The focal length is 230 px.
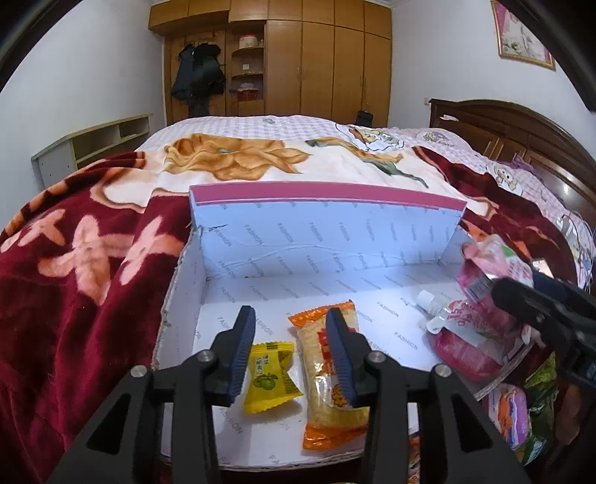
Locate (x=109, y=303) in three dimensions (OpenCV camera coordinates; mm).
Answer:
(-149, 41, 144)

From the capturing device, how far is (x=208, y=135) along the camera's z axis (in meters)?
0.573

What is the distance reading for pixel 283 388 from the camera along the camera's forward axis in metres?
0.110

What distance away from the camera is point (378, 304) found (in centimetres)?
18.5

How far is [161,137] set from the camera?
0.719m

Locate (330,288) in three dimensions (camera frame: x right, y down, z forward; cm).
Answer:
(3.8, 3.0, 20.3)

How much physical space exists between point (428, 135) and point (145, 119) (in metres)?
2.243

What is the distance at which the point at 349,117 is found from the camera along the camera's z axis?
2415 mm

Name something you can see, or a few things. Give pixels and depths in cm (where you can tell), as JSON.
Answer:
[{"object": "white cardboard box", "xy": [328, 231], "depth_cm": 19.8}, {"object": "dark headboard", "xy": [522, 138]}, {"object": "small yellow candy packet", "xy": [270, 376], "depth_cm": 11.4}, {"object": "long orange snack packet", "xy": [328, 380], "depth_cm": 10.8}, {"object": "pink spouted pouch", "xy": [462, 335], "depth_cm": 11.7}]

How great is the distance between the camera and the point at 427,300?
173 mm

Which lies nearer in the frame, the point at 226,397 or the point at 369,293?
the point at 226,397

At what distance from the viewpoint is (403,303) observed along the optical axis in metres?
0.185

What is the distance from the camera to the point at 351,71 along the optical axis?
2038mm

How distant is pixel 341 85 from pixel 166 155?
2.653 meters

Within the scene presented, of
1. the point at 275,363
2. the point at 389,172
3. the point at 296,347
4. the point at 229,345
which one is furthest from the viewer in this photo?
the point at 389,172

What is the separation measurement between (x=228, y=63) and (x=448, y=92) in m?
2.674

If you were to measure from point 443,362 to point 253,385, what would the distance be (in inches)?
5.55

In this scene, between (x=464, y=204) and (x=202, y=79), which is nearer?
(x=464, y=204)
